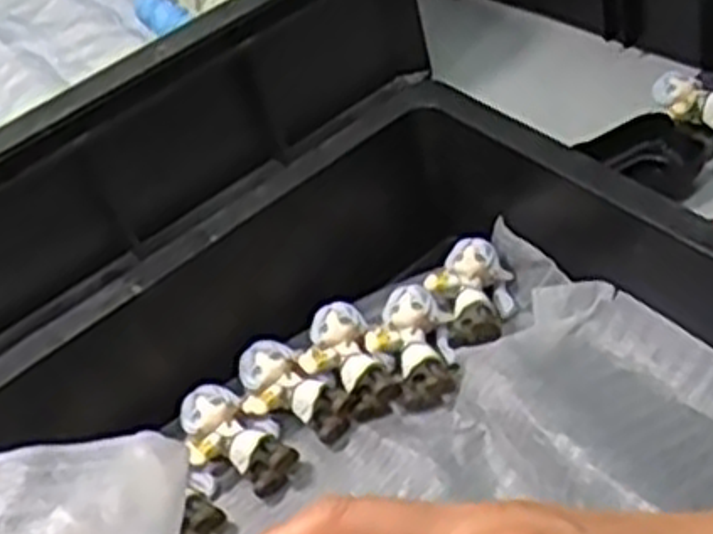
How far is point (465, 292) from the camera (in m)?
0.519
